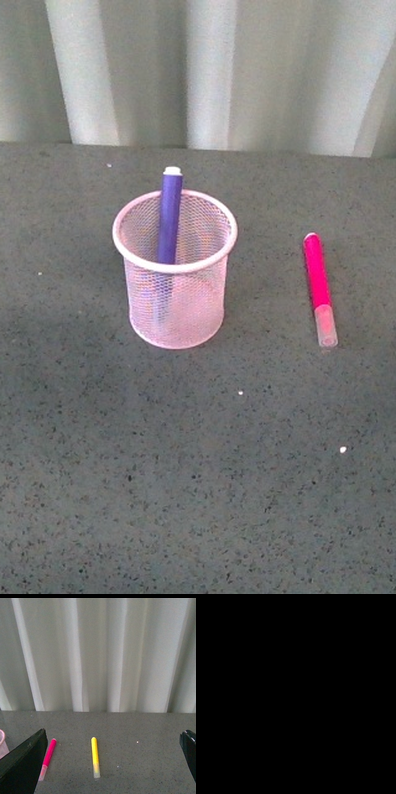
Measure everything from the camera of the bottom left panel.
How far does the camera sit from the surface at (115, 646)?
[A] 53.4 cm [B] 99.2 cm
[A] 53.4 cm

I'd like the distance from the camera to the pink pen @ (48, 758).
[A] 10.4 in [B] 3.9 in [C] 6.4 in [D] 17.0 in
[D] 17.0 in

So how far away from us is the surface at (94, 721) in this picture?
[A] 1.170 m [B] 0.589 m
[B] 0.589 m

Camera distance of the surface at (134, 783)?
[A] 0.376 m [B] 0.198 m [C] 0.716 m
[A] 0.376 m

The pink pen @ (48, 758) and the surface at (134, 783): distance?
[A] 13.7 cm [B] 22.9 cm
[B] 22.9 cm

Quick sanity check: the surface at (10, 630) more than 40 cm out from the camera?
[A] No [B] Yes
[B] Yes

